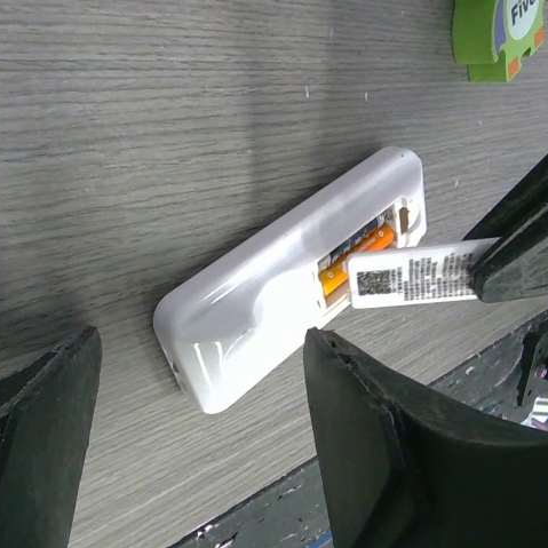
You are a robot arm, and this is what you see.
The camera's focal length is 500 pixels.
- L/R offset to the green block at column 499, row 25 from the tips?
Options: 4.9 inches left | 4.9 inches right
- 4.9 inches right
- If the gripper moves 9 inches in the direction it points, is it still short of the green block at column 499, row 25, or not?
Options: No | Yes
- No
